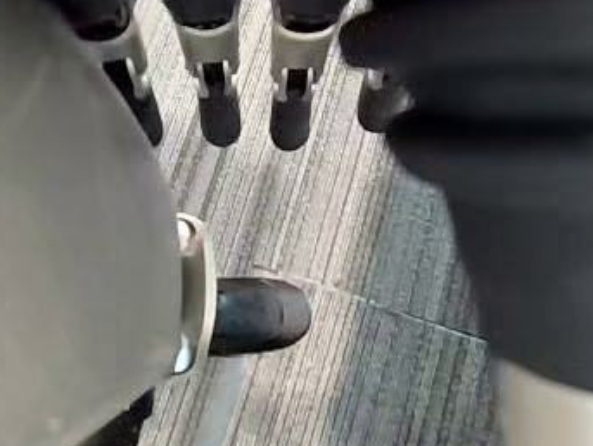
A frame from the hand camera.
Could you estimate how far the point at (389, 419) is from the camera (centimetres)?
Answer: 52.2 centimetres
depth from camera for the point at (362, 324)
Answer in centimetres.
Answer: 53.5 centimetres
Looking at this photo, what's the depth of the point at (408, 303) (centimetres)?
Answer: 54.7 centimetres
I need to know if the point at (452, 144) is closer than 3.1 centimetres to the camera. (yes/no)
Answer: no
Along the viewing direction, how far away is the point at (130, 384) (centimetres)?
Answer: 11.3 centimetres
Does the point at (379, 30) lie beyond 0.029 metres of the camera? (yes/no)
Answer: yes
